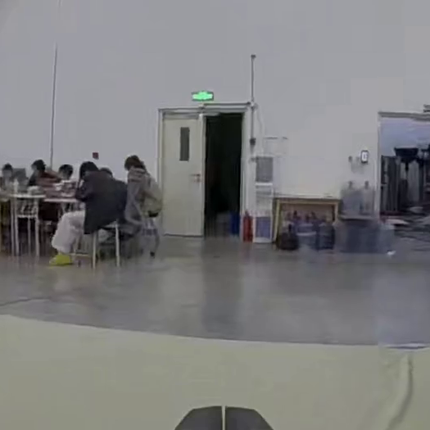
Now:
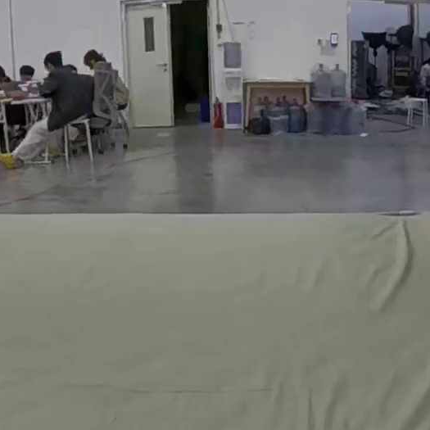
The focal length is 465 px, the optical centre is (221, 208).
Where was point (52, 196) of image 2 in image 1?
[74, 298]
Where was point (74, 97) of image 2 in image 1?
[107, 204]
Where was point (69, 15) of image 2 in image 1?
[108, 117]
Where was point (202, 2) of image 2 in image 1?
[238, 116]
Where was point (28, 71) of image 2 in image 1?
[66, 170]
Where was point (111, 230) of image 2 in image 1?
[121, 347]
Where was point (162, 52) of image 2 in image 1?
[196, 162]
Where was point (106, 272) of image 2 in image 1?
[108, 390]
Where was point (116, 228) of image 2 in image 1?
[126, 345]
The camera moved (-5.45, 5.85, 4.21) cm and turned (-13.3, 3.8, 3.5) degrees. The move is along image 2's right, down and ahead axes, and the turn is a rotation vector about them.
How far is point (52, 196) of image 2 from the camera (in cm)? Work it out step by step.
In image 1: (74, 298)
Lens distortion: too large to triangulate
Estimated depth ~ 386.4 cm
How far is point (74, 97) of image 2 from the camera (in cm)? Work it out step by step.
In image 1: (107, 204)
Lens distortion: too large to triangulate
Estimated depth ~ 485.0 cm
